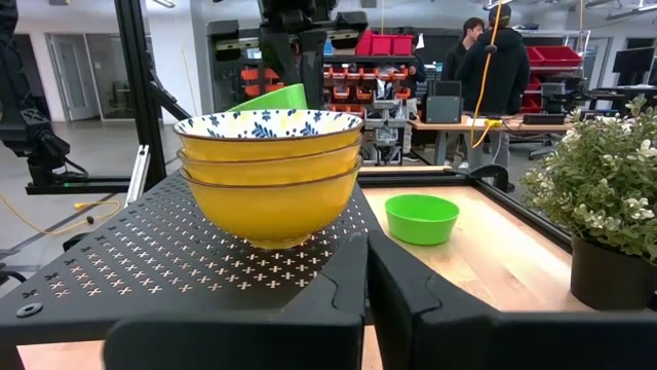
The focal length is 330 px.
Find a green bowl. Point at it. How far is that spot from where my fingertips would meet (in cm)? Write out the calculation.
Where the fingertips would meet: at (359, 244), depth ≈ 10.9 cm
Green bowl: at (427, 209), depth ≈ 60.4 cm
Ahead = object depth - fingertip depth = 60.4 - 10.9 = 49.5 cm
Right of the fingertips ≈ 17.1 cm
Down from the fingertips ≈ 2.0 cm
Straight-line distance = √(ahead² + right² + down²) = √(49.5² + 17.1² + 2.0²) = 52.4 cm
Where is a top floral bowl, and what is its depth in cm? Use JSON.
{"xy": [270, 127], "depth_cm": 27.8}
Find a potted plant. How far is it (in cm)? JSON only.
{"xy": [591, 186], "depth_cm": 32.5}
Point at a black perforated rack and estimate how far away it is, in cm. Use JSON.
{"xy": [158, 262], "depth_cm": 21.4}
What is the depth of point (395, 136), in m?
3.13
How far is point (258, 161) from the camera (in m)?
0.17
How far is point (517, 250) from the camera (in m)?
0.52
